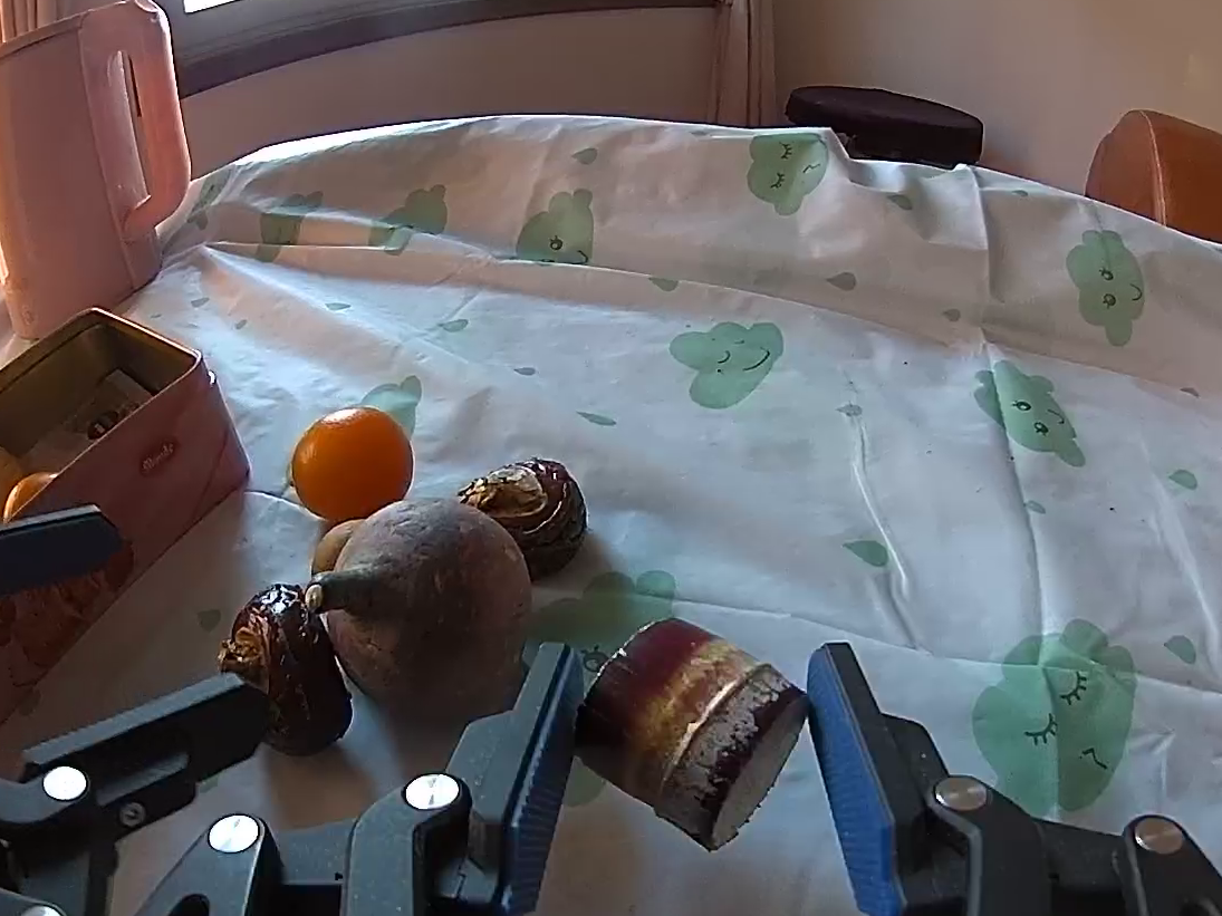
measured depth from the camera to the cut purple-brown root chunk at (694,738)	10 centimetres.
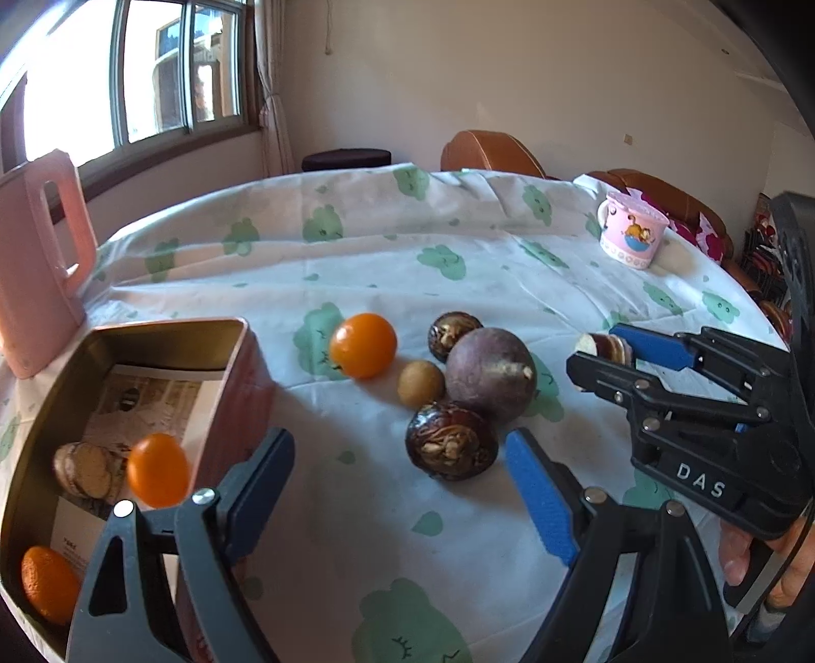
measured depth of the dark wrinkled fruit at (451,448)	12 centimetres.
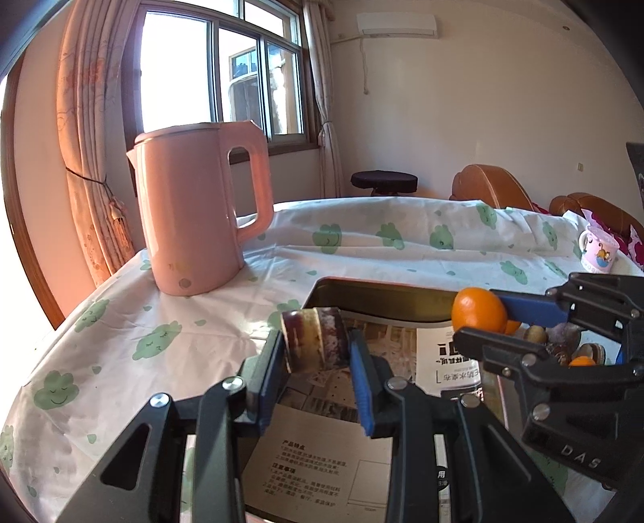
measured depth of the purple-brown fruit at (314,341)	10 centimetres.
